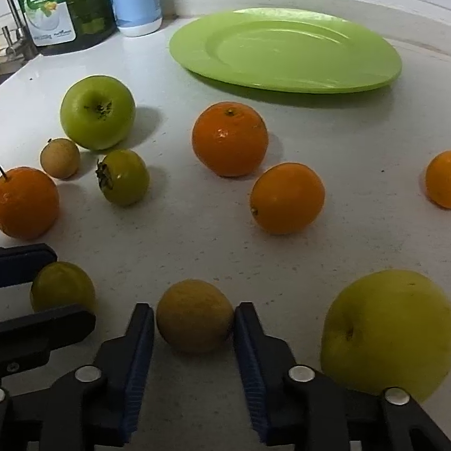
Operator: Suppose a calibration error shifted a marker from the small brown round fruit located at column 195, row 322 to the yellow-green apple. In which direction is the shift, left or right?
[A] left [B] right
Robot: B
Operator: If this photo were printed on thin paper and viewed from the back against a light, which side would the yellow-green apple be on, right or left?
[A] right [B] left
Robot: B
